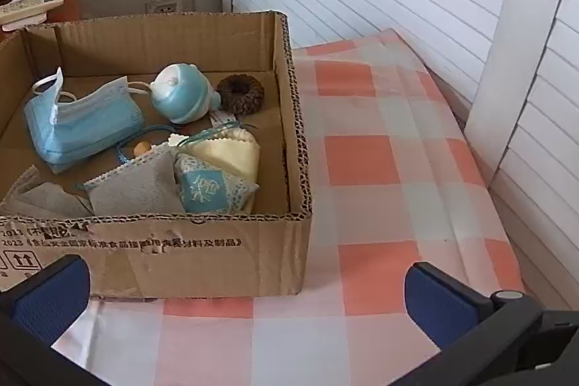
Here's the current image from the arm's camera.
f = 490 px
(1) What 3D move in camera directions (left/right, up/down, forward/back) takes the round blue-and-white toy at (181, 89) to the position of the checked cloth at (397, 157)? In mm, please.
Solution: 168 mm to the right, 51 mm down, 21 mm forward
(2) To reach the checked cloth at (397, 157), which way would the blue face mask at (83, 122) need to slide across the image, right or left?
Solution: right
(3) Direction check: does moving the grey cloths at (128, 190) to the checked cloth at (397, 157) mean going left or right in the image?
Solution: right
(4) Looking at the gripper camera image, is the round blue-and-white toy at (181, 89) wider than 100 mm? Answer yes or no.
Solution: no
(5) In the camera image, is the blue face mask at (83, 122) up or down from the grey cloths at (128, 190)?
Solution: up
